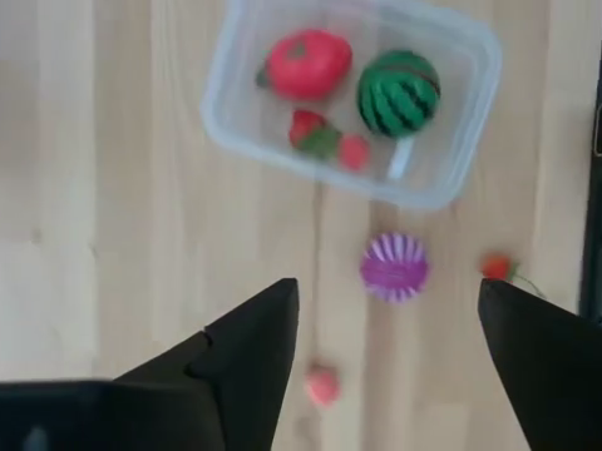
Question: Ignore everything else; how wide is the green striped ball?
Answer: approximately 61 mm

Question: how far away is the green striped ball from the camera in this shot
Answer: approximately 286 mm

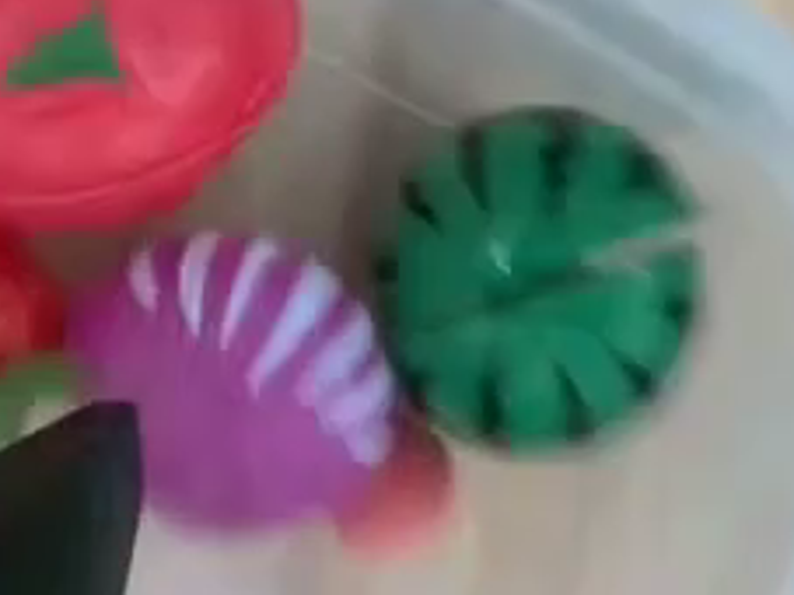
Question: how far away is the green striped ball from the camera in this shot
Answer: approximately 187 mm

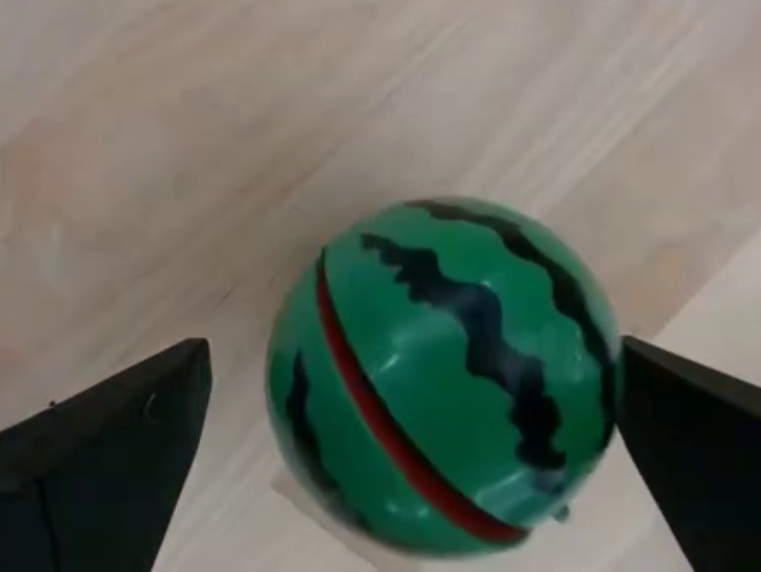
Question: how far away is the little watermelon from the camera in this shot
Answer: approximately 80 mm

